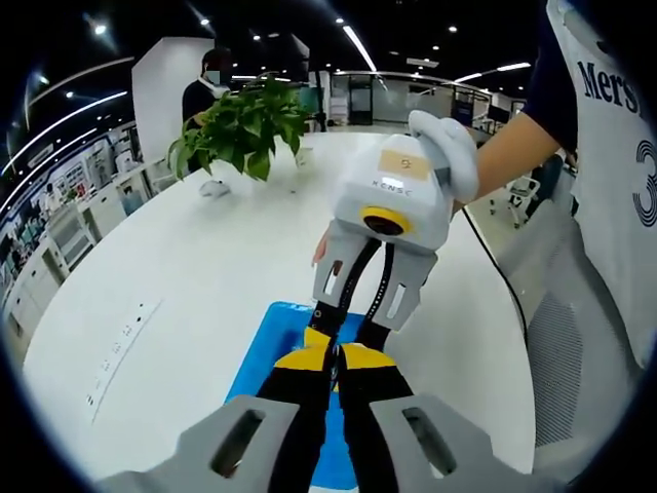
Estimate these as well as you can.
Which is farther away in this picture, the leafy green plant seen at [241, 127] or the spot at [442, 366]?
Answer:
The leafy green plant seen at [241, 127], it's more distant.
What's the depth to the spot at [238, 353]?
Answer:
The depth is 0.22 m.
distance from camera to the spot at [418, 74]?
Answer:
I'd say 4.20 m.
